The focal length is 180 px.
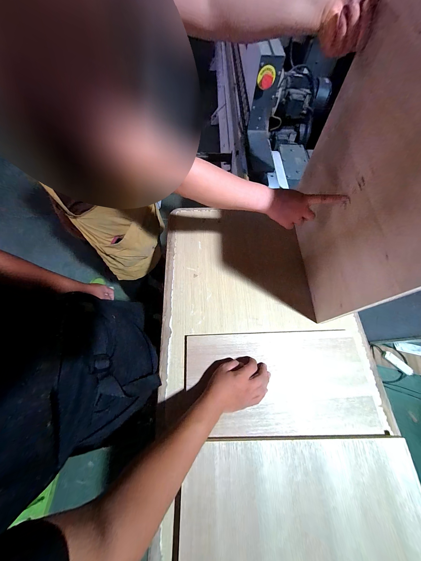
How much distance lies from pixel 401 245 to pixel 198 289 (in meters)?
0.451

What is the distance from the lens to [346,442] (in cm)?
40.8

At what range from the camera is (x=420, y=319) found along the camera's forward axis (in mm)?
968

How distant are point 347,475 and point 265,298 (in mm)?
418

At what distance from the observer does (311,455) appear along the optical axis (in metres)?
0.402

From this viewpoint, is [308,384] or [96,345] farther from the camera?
[308,384]

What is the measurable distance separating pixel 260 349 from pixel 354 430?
26.5cm

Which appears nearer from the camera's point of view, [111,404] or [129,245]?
[111,404]

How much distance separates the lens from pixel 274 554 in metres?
0.346

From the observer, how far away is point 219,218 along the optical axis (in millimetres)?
698

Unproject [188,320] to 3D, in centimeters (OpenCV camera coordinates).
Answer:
(-6.3, 11.8, 53.6)

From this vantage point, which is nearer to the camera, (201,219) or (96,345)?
(96,345)

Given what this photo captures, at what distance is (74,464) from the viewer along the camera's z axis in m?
0.340

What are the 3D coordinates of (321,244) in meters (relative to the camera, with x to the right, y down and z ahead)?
(0.305, -0.098, 0.504)

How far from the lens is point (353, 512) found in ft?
1.210

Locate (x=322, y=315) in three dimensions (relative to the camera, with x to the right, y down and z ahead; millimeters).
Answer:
(304, 95, 501)

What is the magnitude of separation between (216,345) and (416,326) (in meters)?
1.221

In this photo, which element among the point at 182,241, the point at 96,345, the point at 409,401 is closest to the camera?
the point at 96,345

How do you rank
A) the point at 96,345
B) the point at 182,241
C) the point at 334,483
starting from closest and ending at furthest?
the point at 96,345 < the point at 334,483 < the point at 182,241

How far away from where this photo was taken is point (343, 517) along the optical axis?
0.363m

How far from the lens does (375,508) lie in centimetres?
37.4

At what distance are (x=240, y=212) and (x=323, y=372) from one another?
0.564 metres

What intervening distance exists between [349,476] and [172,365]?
0.447m
